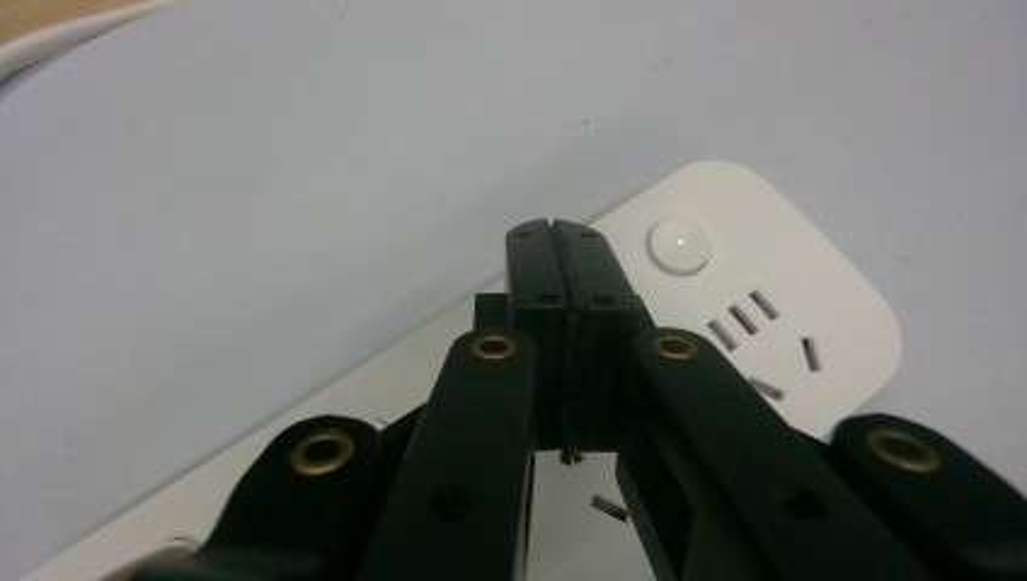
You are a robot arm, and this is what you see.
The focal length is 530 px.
To pick up the round button, how wide is it across in inches? Leave out the unit.
0.6
The power strip is how far from the camera in inches? Leave out the unit.
4.8
Tell me the distance from the camera to the round button. Use inches. Leave out the unit.
5.1
